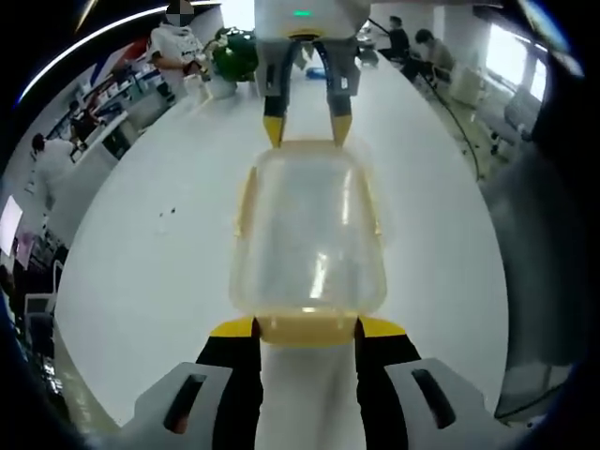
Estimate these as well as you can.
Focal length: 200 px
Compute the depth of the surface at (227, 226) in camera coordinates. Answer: Approximately 0.281 m
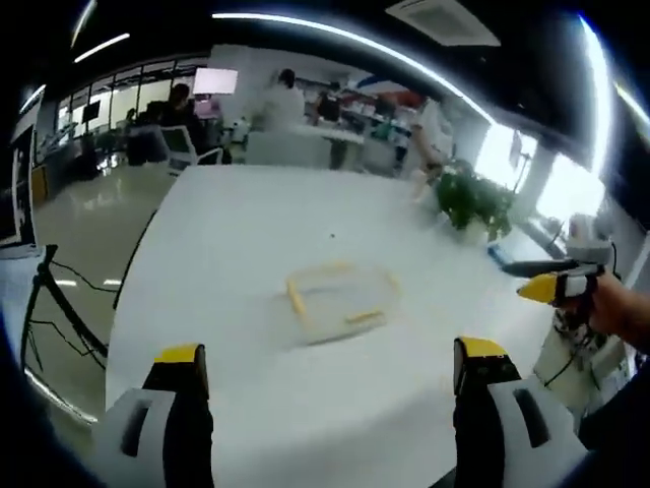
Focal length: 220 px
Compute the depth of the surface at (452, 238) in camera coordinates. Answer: Approximately 0.760 m
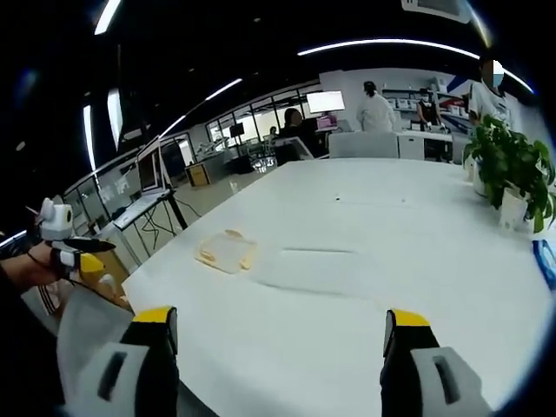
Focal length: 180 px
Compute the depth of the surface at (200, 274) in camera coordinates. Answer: Approximately 0.387 m
